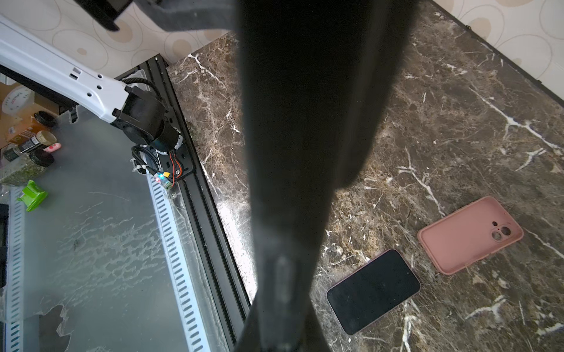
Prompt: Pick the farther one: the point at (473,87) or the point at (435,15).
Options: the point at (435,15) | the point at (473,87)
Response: the point at (435,15)

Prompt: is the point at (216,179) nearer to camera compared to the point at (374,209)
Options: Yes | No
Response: No

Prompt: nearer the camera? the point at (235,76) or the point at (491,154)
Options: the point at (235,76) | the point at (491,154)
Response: the point at (491,154)

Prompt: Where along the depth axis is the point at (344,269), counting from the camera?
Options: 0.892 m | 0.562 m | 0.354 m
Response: 0.354 m

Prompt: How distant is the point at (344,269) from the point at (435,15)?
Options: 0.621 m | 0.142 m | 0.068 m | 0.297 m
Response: 0.621 m

